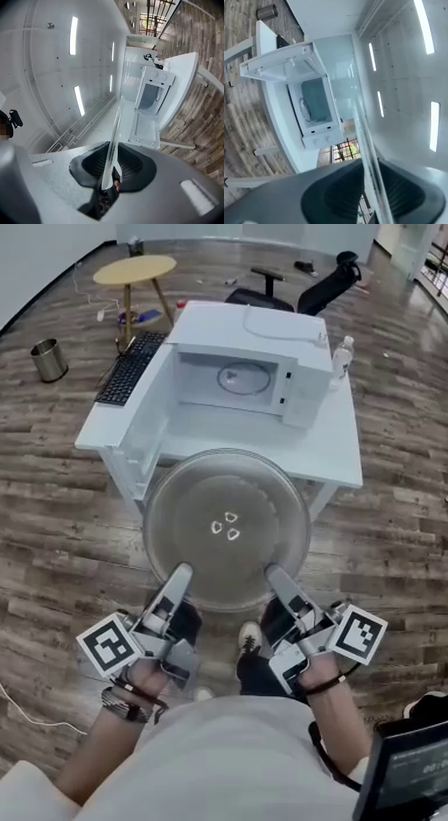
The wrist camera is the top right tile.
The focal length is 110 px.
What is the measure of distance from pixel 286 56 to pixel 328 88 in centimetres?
35.5

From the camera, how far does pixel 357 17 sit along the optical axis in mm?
3277

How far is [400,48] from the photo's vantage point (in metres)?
2.979

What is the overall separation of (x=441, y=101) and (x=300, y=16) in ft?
16.074

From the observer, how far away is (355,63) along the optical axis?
15.950 ft

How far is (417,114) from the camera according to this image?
292.6cm

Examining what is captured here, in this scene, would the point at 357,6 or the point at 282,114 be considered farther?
the point at 357,6

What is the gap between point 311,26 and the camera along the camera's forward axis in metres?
3.651

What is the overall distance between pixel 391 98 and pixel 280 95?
474.1cm

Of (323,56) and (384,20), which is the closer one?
(384,20)

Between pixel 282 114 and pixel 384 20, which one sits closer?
pixel 282 114

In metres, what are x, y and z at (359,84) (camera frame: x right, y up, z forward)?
(1.094, 1.349, 5.082)

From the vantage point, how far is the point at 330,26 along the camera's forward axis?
3.828 m

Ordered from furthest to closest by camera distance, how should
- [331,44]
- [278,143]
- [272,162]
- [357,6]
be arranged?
[331,44] → [357,6] → [272,162] → [278,143]

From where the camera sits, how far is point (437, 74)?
182.2 cm

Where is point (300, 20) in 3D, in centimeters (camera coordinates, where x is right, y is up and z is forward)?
(-137.9, 307.0, 309.8)

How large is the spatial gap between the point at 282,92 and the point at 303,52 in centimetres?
35.7

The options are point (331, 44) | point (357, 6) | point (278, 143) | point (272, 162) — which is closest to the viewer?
point (278, 143)

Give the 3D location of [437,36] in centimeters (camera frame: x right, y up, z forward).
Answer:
(221.4, 176.0, 146.2)

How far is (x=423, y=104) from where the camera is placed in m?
2.564

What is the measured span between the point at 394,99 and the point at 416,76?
5.528ft

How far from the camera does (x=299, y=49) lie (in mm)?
259

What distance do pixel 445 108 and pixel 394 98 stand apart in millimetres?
2462
